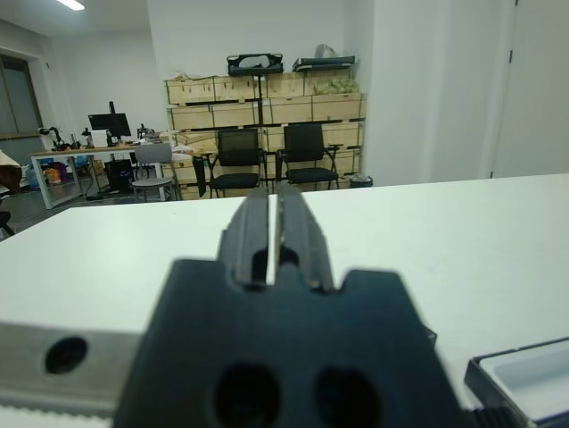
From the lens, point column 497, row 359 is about 189mm away.
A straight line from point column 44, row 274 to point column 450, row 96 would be 2905mm long.
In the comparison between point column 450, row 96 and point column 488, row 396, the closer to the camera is point column 488, row 396.
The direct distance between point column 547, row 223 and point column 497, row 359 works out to 394mm.
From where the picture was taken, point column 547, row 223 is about 448mm away.
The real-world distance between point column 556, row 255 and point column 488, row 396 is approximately 292mm.
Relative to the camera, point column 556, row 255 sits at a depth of 352mm.
